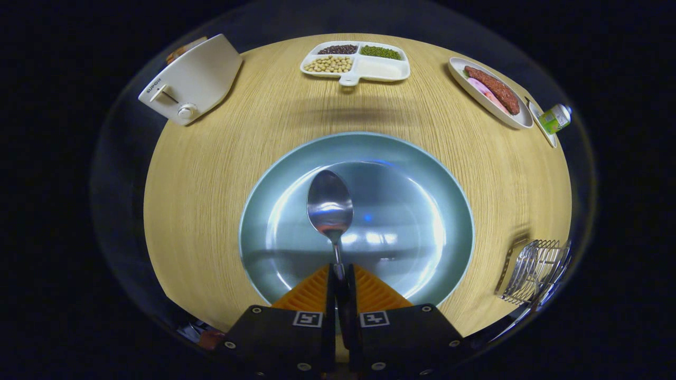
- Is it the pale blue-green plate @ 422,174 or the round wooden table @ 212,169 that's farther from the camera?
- The round wooden table
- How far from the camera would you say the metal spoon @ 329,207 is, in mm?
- 145 mm
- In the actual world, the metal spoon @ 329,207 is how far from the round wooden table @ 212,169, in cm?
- 17.4 cm
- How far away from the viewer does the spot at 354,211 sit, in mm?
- 154 mm
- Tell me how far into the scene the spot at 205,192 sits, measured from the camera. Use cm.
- 17.5 cm
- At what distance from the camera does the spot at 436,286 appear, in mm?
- 129 mm
